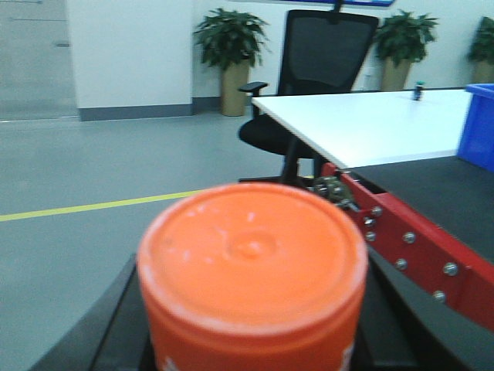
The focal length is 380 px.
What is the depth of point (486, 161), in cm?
88.5
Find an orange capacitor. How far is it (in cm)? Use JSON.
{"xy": [252, 270], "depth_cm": 7.7}
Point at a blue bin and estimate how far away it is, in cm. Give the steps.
Location: (478, 127)
Opposite edges: (475, 84), (475, 165)
Span in the image = 165 - 84 = 81 px
Real span ≈ 18.9 cm
Depth = focal length * real span / span in the image = 380 * 18.9 / 81 = 88.7 cm
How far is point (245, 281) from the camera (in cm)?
7.4
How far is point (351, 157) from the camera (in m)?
1.05
